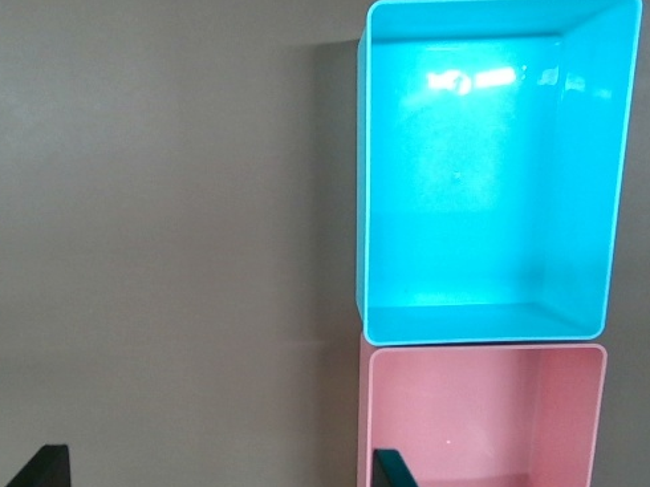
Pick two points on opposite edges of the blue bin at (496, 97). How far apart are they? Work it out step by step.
Actual span ≈ 24.3 cm
Edges: (359, 166), (622, 168)
Span in the image = sqrt((622 - 359)^2 + (168 - 166)^2) = 263 px
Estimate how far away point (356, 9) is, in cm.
53.7
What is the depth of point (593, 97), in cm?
49.8
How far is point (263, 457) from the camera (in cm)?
65.3
